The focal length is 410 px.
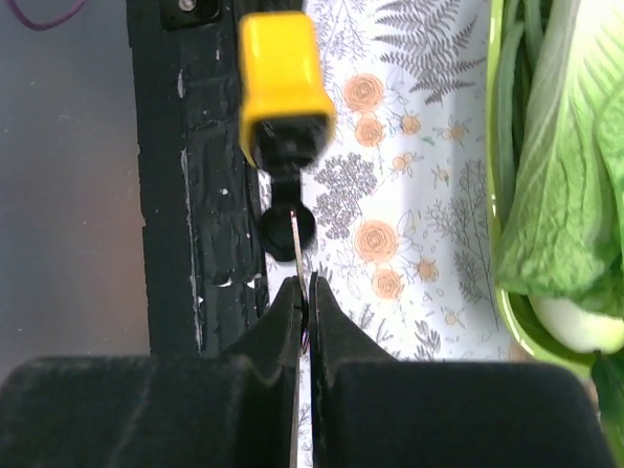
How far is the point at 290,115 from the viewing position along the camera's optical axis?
0.12 metres

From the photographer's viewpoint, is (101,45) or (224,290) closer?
(224,290)

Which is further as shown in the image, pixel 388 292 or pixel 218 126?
pixel 218 126

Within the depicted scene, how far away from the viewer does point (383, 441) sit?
30 mm

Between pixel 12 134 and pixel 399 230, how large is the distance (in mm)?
460

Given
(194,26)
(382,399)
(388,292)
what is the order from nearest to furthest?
(382,399) → (388,292) → (194,26)

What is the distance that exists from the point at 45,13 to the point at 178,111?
0.23 metres

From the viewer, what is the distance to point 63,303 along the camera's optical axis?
44.7cm

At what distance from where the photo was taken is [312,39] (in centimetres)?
12.2

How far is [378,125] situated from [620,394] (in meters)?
0.28

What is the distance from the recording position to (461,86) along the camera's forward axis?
0.39 metres

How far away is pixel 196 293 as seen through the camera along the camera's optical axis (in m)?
0.42

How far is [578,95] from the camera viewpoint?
0.785 ft

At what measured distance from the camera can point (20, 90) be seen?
482 mm

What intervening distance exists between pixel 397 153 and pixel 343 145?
0.05 meters

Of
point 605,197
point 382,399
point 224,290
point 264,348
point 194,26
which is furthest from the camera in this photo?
point 194,26

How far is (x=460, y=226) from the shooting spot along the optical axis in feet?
1.23

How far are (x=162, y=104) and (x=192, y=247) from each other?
0.16 m

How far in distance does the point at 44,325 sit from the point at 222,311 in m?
0.21

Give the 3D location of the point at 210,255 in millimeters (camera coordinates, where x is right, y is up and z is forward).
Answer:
(-103, -22, 419)

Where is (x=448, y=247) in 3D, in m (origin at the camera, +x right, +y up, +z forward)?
(0.125, -0.012, 0.376)

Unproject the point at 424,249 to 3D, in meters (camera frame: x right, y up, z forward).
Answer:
(0.104, -0.014, 0.380)

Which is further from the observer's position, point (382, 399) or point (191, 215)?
point (191, 215)
